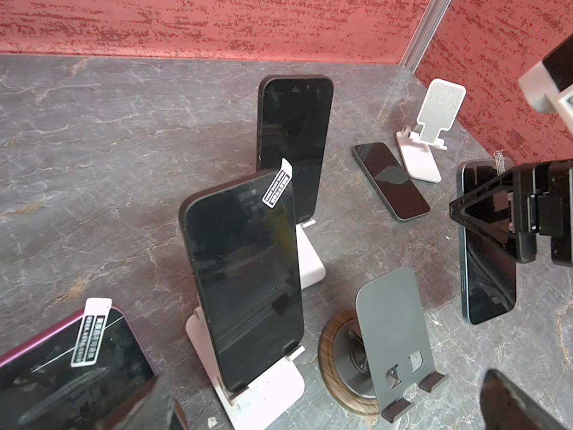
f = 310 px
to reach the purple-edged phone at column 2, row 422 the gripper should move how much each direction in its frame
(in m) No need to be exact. 0.13 m to the left / 0.04 m down / 0.02 m forward.
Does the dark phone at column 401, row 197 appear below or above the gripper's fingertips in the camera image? Above.
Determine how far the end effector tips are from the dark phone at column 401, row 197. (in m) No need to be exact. 0.41 m.
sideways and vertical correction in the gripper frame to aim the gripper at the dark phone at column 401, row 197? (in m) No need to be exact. 0.12 m to the right / 0.11 m down.
